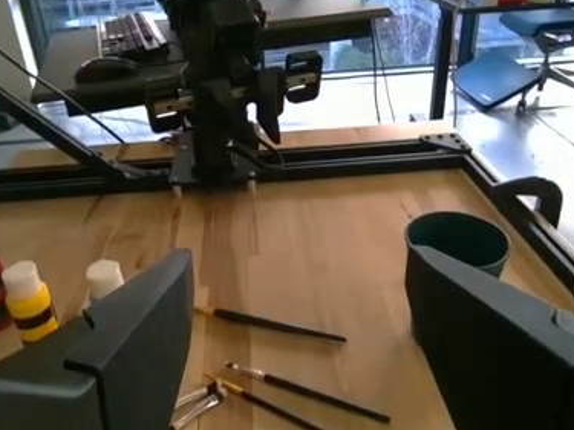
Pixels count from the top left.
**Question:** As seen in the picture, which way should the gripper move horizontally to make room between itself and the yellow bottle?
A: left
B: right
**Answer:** B

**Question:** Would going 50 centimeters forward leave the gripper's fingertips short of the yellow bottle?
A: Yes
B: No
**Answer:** B

